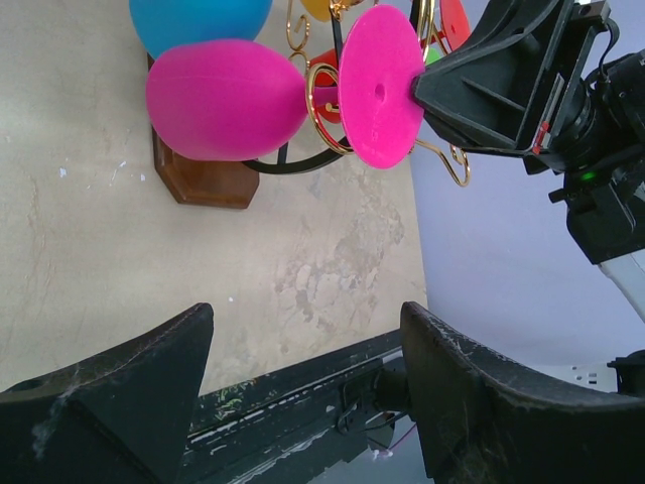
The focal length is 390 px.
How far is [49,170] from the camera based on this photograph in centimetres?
33.1

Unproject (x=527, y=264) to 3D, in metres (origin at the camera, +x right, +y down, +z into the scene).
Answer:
(0.399, 0.038, 0.776)

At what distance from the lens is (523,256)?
78.1 cm

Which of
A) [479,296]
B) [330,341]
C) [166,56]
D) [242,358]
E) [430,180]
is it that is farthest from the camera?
[430,180]

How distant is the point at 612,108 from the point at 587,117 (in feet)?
0.073

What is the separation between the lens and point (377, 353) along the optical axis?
27.09 inches

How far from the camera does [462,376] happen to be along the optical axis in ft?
0.274

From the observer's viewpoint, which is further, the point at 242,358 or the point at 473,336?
the point at 473,336

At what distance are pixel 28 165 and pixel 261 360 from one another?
31.3cm

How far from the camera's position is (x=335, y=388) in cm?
58.0

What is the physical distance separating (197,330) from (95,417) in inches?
2.23

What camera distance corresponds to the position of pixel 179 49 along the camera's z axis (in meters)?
0.253

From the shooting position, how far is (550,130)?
0.790 ft

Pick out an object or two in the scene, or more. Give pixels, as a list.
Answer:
- glass (227, 99)

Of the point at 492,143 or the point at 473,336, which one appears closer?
the point at 492,143

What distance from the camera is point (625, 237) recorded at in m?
0.312

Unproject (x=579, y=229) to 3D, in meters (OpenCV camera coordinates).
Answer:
(0.218, -0.014, 0.334)
